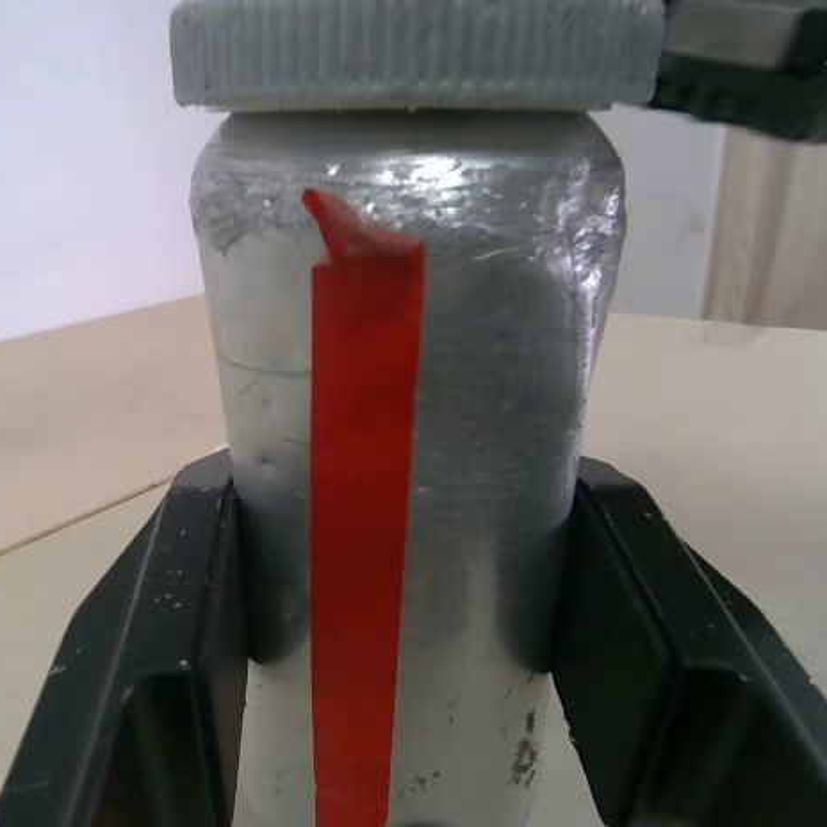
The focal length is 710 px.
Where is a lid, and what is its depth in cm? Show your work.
Pixel: (416, 50)
Edge pixels: (171, 57), (658, 57)
Span in pixels = 658 − 171 = 487 px
Actual span ≈ 4.3 cm
Distance from the camera = focal length × actual span / span in pixels = 710 × 4.3 / 487 = 6.3 cm
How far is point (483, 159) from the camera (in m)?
0.06
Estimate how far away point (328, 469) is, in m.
0.07
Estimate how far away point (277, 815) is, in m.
0.10
